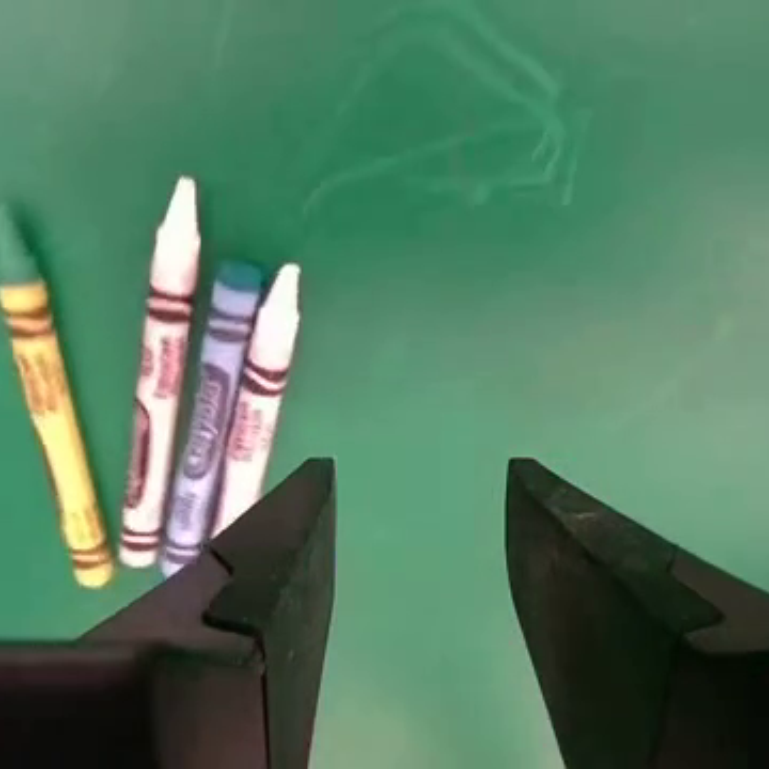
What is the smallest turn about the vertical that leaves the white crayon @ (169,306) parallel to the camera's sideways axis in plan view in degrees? 75°.
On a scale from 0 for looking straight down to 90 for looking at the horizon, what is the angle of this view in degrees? 28°.
